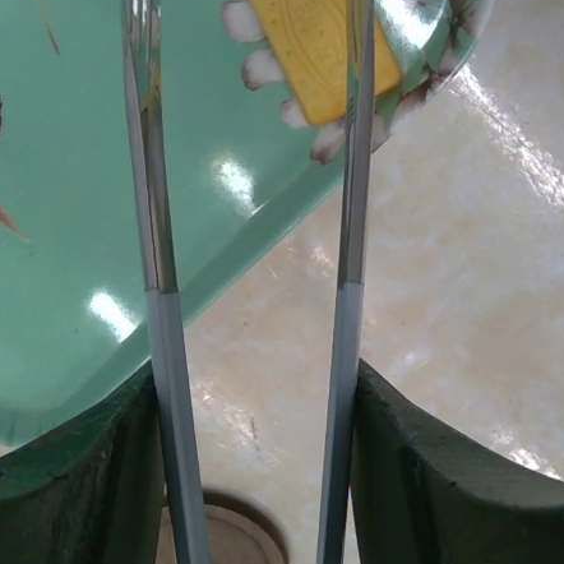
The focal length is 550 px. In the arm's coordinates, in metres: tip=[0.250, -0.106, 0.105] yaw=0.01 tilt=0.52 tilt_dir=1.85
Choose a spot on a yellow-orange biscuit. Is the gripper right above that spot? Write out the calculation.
Yellow-orange biscuit: pixel (299, 7)
Where the gripper would land: (295, 262)
Error right in the image ~ 0.000 m
Error up in the image ~ 0.095 m
Image right, in the arm's axes = (cos(yaw), sin(yaw)) = (cos(0.01), sin(0.01)) = (1.000, 0.010)
Image up, in the arm's axes = (-sin(yaw), cos(yaw)) = (-0.010, 1.000)
Move = error right * image right + error up * image up = 0.000 * (1.000, 0.010) + 0.095 * (-0.010, 1.000) = (-0.001, 0.095) m
Goal = tip + move = (0.250, -0.106) + (-0.001, 0.095) = (0.249, -0.011) m
Distance to move = sqrt((-0.001)**2 + 0.095**2) = 0.095 m
Lined up (within 0.02 m)? 0.095 >= 0.02, so no
